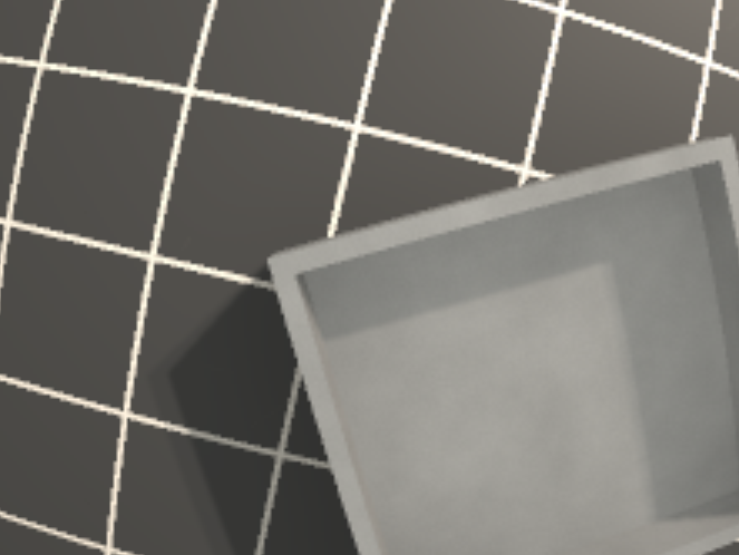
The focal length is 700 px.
Query: Need depth of the spot at 182,543 from the camera. Give it in cm. Leave out the unit.
Result: 24.4
Query: Tell me how far it is between the tray @ 543,386 and the spot at 255,349. Give it in cm. Leave out the unit.
Result: 10.0
Query: Along the viewing direction, how far away is the tray @ 543,386 in cm? Leave out the unit.
Result: 23.5
Query: How far from the spot at 446,155 is the spot at 647,382 in cm? Leave out the unit.
Result: 10.8
Query: At what distance from the camera does the spot at 647,382 appear in cm? Leave out the unit.
Result: 23.6
Query: Report the depth value at the spot at 145,122. Give it in cm. Leave out the unit.
Result: 22.7
Query: From the spot at 145,122, how far is the spot at 182,543 in cm? Leave out the unit.
Result: 15.4
